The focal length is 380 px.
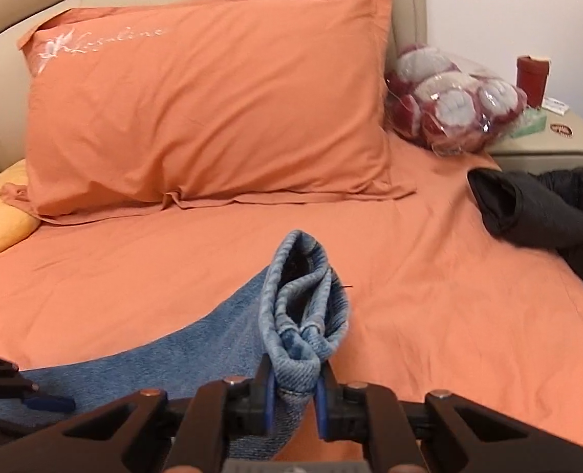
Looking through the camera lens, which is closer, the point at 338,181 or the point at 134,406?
the point at 134,406

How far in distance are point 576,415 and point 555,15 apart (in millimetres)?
1062

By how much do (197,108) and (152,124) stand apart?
72 mm

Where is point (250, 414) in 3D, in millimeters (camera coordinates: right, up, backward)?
(-10, -43, -84)

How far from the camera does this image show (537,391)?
0.868 ft

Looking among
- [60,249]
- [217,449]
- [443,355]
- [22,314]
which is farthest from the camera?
[60,249]

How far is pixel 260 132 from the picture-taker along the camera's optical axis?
0.519m

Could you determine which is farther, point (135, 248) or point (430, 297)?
point (135, 248)

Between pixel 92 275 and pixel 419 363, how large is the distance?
1.372 feet

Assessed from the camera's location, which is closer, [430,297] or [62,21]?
[430,297]

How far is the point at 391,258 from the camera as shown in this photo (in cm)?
41.8

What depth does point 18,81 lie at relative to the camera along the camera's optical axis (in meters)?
0.609

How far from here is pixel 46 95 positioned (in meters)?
0.527

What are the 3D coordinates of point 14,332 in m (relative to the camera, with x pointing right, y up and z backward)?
(-0.373, -0.117, -0.397)

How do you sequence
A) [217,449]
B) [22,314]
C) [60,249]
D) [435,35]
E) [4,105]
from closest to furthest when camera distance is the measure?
[217,449] < [22,314] < [60,249] < [4,105] < [435,35]

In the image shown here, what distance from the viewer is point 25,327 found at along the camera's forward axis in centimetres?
40.2

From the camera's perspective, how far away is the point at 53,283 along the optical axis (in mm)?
460

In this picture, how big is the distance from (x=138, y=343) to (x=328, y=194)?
0.320 meters

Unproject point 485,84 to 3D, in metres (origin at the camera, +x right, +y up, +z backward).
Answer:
(0.310, 0.256, -0.524)

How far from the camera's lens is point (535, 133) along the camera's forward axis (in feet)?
2.393

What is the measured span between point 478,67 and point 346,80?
28.0 centimetres

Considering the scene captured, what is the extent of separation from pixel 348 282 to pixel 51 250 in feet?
1.535

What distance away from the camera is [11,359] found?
1.185ft
